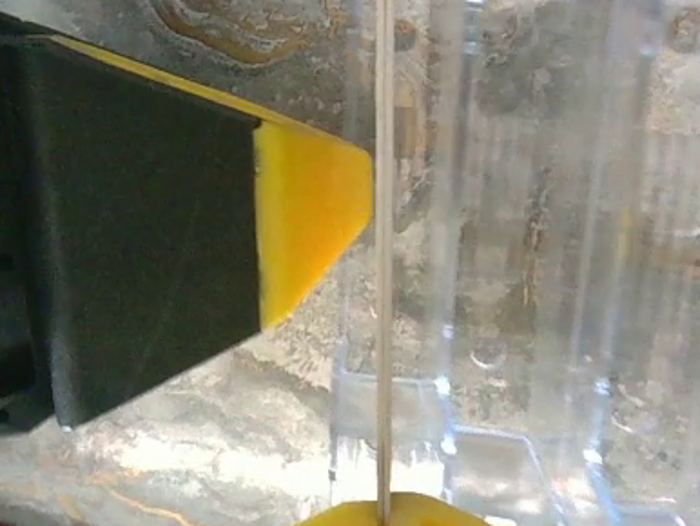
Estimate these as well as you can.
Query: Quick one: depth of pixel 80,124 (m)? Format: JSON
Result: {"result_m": 0.100}
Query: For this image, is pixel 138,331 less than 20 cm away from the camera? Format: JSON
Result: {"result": true}
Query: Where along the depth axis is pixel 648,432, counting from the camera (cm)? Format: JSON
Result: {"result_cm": 16.4}
